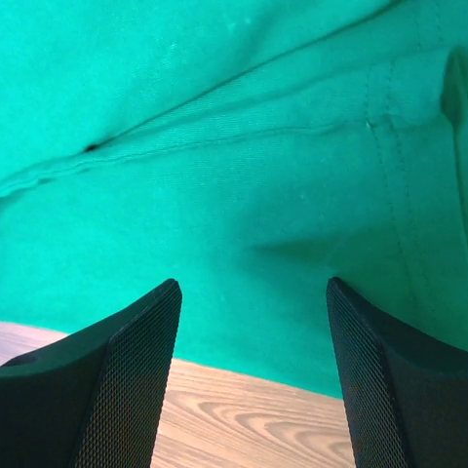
Is the green cloth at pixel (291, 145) beyond where the jaws end up after a 10 millimetres advance along their pointing direction? Return a boolean.
True
Relative to where the hand is now, is the green cloth left or right?
Right.
